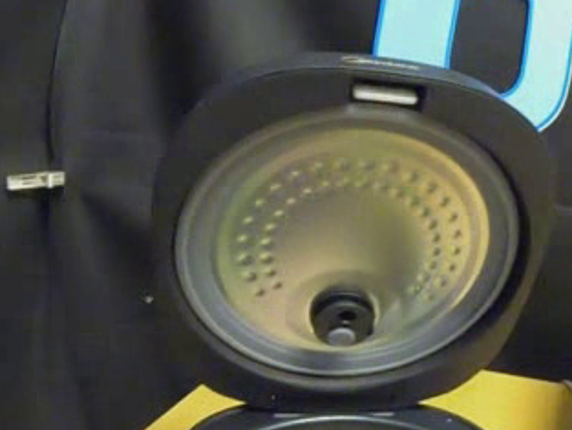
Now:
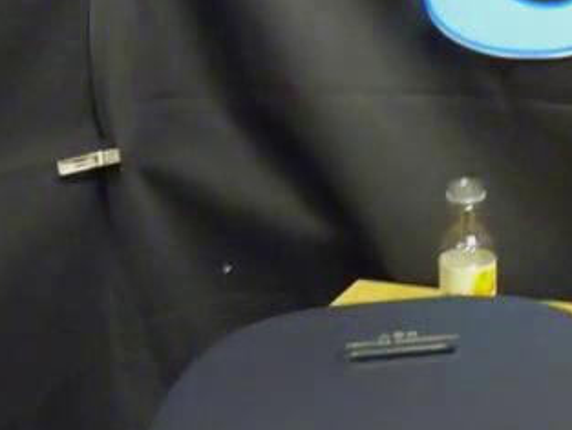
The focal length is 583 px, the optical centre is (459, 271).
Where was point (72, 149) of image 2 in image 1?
[22, 165]
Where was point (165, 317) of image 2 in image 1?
[82, 338]
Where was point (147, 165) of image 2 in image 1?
[88, 192]
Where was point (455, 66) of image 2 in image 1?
hidden
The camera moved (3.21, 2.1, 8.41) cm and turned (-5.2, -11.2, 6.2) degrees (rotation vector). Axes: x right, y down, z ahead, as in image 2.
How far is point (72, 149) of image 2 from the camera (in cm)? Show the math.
In image 1: (22, 165)
Lens distortion: too large to triangulate
Estimated depth: about 71.3 cm
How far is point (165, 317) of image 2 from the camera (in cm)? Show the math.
In image 1: (82, 338)
Lens distortion: too large to triangulate
Estimated depth: about 87.2 cm
